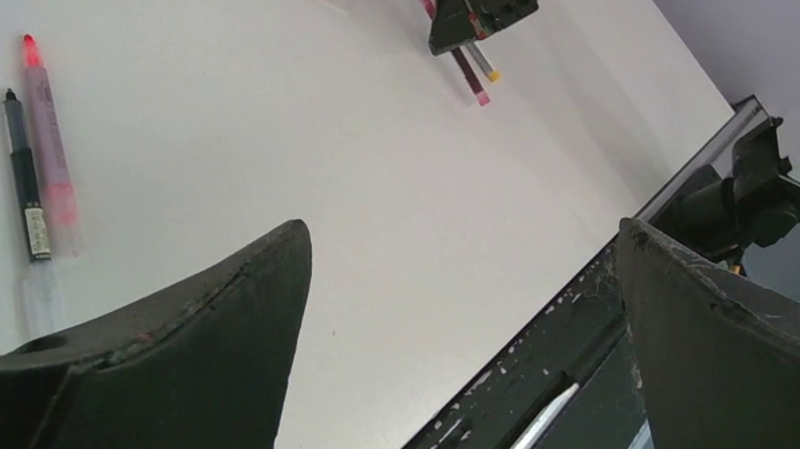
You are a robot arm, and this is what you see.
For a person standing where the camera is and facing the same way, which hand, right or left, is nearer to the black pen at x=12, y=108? Left.
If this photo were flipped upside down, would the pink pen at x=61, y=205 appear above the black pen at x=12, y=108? Yes.
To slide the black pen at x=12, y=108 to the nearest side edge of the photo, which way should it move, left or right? Left.
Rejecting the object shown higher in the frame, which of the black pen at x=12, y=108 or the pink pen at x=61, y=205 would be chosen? The pink pen.
